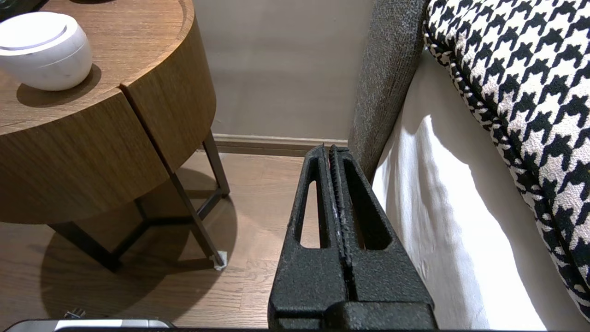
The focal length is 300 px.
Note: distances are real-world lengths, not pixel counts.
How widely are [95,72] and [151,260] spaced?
25.44 inches

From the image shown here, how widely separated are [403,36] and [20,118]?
39.5cm

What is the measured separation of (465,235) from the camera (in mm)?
265

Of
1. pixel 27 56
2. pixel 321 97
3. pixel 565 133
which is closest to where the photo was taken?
pixel 565 133

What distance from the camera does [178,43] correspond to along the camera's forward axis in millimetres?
378

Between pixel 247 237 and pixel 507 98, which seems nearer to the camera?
pixel 507 98

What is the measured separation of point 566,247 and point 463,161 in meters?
0.129

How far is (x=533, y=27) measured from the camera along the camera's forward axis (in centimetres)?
21.3

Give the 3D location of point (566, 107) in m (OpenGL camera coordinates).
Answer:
(0.173, 0.038, -0.187)

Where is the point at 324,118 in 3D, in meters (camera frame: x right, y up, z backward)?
(0.069, 0.123, -0.743)

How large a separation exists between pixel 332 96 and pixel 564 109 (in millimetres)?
526

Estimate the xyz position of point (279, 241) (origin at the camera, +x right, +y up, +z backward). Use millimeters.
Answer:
(-52, -222, -880)

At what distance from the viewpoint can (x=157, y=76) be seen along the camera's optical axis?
349 millimetres

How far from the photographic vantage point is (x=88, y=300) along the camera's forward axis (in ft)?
2.514

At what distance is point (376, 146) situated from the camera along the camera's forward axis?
469 mm

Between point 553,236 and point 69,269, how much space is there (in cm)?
104.6

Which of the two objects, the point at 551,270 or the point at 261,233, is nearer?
the point at 551,270

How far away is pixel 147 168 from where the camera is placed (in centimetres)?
40.3

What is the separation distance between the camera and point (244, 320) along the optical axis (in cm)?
73.9

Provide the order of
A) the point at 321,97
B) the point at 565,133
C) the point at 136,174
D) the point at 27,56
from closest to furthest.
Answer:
the point at 565,133
the point at 27,56
the point at 136,174
the point at 321,97

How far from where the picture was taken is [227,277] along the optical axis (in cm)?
81.0

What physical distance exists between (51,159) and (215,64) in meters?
0.431

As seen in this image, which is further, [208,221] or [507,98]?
[208,221]
